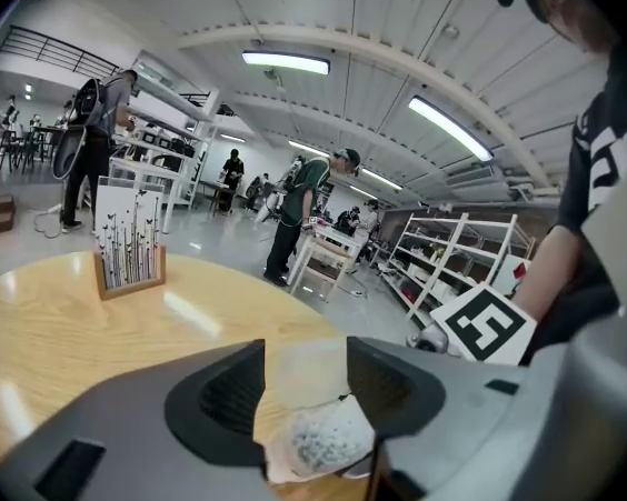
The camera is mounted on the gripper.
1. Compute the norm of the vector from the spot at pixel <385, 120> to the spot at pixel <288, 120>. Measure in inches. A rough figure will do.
approximately 96in
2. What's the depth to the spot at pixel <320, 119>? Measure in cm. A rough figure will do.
approximately 296cm
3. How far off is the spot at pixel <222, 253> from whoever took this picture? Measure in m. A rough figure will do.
approximately 1.96m
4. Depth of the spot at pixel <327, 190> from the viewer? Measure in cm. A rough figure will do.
approximately 513cm
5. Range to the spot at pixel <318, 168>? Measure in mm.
approximately 1515mm
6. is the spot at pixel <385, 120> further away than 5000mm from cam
nope
